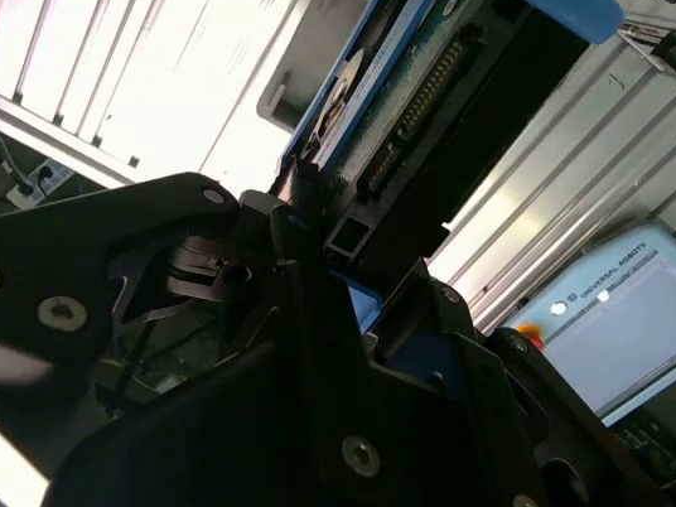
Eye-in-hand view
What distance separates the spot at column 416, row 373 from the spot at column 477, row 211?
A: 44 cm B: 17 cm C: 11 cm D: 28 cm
A: 44 cm
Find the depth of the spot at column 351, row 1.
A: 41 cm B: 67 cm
A: 41 cm
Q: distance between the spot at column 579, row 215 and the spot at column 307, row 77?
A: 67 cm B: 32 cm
B: 32 cm
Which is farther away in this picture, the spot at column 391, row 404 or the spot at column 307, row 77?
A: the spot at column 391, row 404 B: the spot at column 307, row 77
B: the spot at column 307, row 77
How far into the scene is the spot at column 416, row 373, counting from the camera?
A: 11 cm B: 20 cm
A: 11 cm
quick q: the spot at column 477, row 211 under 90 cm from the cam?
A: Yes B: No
A: Yes
